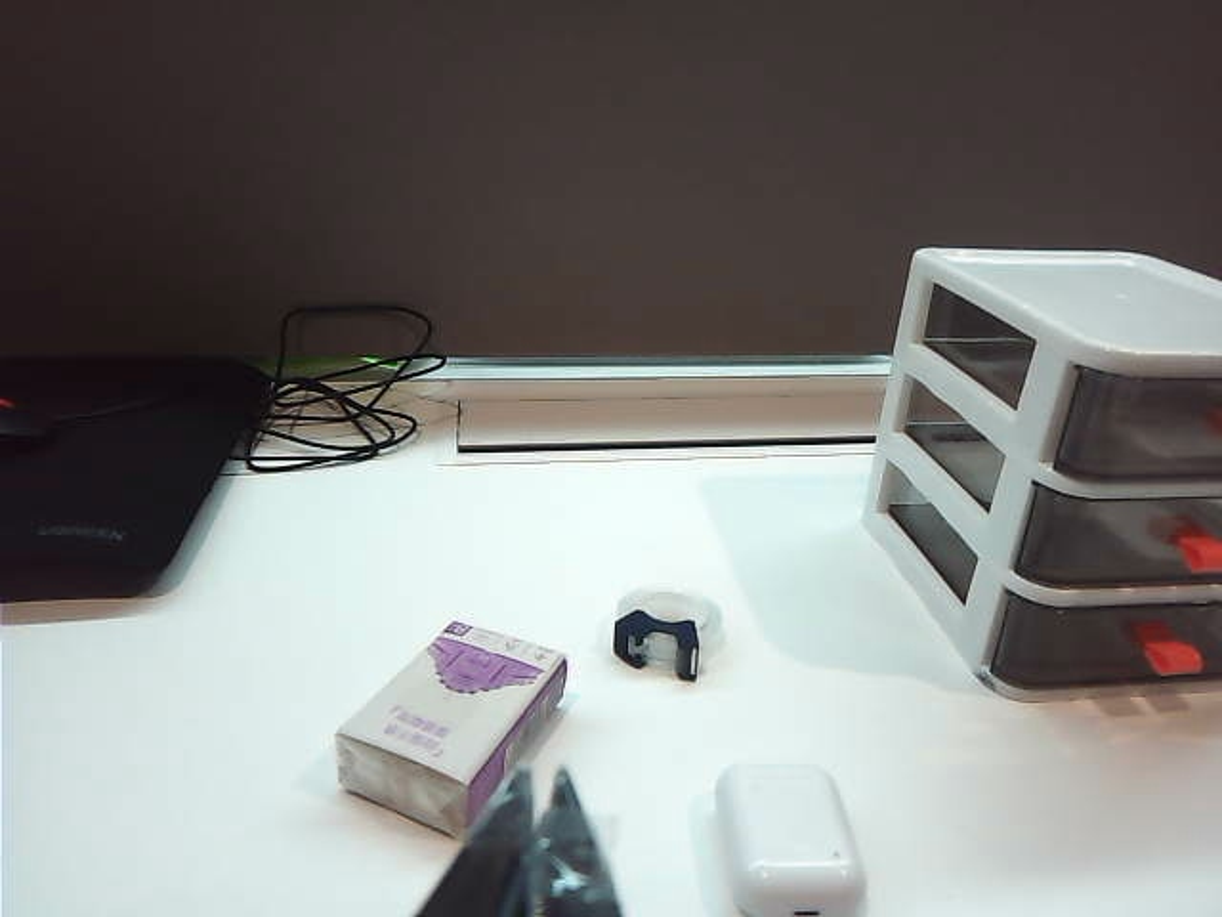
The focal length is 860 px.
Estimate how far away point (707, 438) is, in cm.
60.9
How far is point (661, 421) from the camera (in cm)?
63.2
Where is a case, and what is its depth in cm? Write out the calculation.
Position in the image: (787, 837)
Edge pixels: (716, 839), (854, 839)
Apparent size = 854 - 716 = 138 px
True size ≈ 4.5 cm
Depth = focal length · true size / apparent size = 860 · 4.5 / 138 = 28.0 cm
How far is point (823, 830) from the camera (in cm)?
28.1
